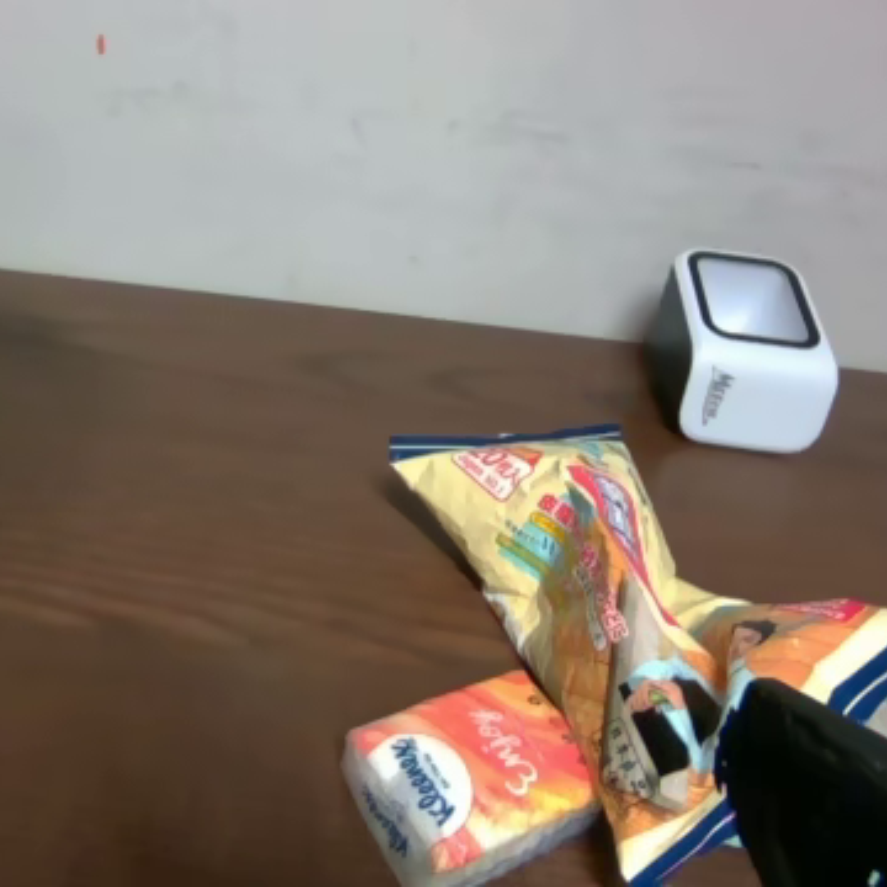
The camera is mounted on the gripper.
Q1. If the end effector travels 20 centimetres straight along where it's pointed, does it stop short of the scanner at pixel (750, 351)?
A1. Yes

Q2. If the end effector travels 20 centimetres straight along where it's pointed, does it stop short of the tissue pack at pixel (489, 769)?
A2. No

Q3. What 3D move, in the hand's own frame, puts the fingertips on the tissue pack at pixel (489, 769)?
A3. 4.8 centimetres right, 12.3 centimetres down, 10.3 centimetres forward

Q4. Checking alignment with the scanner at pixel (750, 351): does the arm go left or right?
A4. Right

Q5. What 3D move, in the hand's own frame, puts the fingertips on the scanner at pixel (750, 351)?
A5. 24.1 centimetres right, 8.2 centimetres down, 36.8 centimetres forward

